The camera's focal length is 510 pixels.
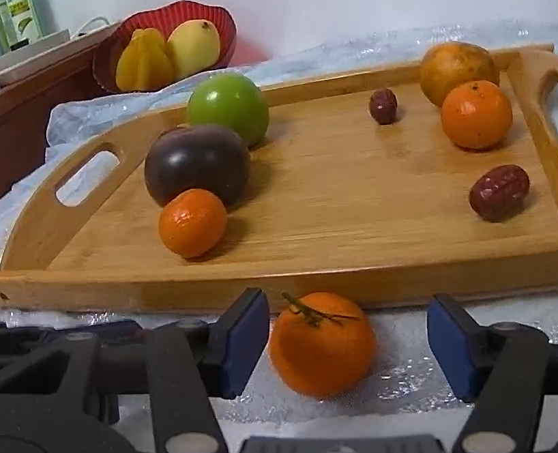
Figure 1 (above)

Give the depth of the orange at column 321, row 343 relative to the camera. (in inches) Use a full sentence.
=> The camera is separated from the orange at column 321, row 343 by 7.0 inches.
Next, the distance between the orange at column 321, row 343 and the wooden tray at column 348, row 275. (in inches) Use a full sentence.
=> The distance of the orange at column 321, row 343 from the wooden tray at column 348, row 275 is about 1.3 inches.
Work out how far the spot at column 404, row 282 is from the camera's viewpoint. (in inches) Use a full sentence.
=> The distance between the lens and the spot at column 404, row 282 is 7.6 inches.
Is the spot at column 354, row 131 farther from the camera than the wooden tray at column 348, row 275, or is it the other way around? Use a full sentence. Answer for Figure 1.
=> Of the spot at column 354, row 131 and the wooden tray at column 348, row 275, the more remote from the camera is the spot at column 354, row 131.
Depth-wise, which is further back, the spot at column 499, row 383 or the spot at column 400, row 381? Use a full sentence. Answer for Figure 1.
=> Of the spot at column 499, row 383 and the spot at column 400, row 381, the more distant from the viewpoint is the spot at column 400, row 381.
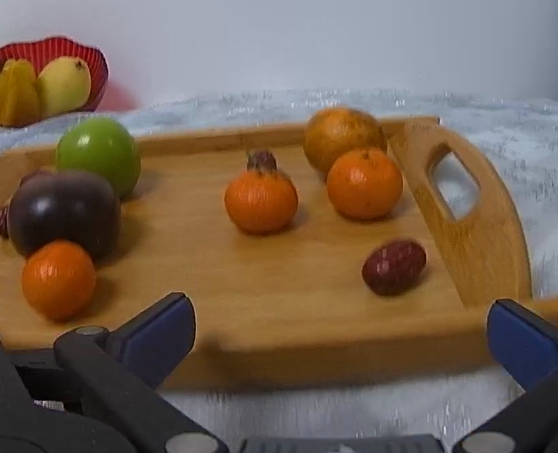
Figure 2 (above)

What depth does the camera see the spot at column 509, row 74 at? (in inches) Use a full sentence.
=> The depth of the spot at column 509, row 74 is 28.2 inches.
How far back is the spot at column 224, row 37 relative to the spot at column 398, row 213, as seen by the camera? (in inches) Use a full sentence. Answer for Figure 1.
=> Relative to the camera, the spot at column 224, row 37 is deeper than the spot at column 398, row 213 by 17.0 inches.
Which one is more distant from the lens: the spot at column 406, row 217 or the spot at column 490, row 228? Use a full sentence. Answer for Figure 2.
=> From the camera's viewpoint, the farther of the spot at column 406, row 217 and the spot at column 490, row 228 is the spot at column 406, row 217.
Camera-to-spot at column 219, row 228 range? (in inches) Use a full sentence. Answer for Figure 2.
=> The z-distance from the camera to the spot at column 219, row 228 is 11.4 inches.
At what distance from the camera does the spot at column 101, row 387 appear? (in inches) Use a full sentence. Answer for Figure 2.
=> The spot at column 101, row 387 appears at a camera distance of 2.9 inches.
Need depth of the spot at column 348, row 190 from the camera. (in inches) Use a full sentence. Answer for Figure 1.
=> From where the picture was taken, the spot at column 348, row 190 is about 11.1 inches away.
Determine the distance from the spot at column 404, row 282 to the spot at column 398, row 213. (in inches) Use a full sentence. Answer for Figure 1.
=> The segment joining the spot at column 404, row 282 and the spot at column 398, row 213 has a length of 2.5 inches.
